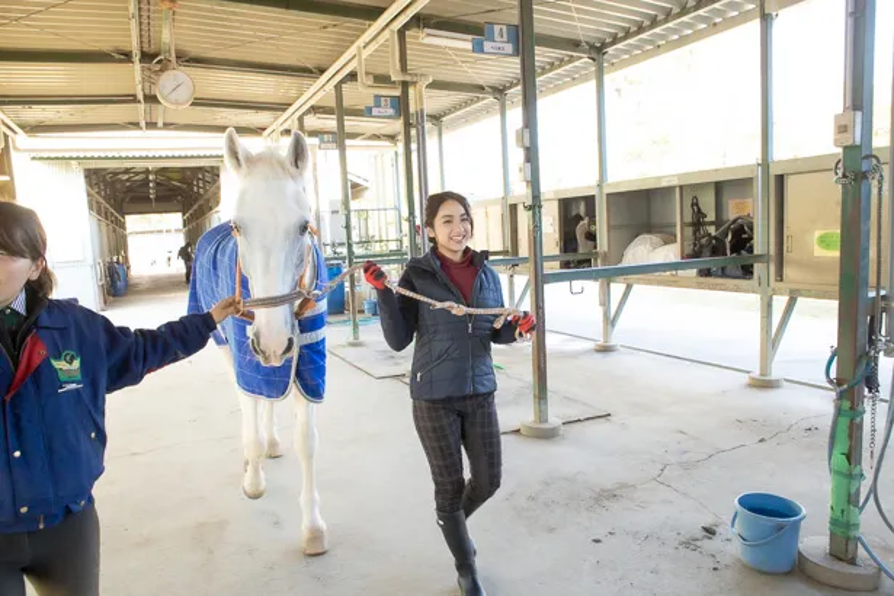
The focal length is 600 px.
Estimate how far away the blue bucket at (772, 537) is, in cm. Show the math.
Endpoints: (768, 492), (768, 573)
True size ≈ 28.6 cm
Apparent size = 573 - 492 = 81 px
Distance = focal length * true size / apparent size = 600 * 28.6 / 81 = 211.9 cm
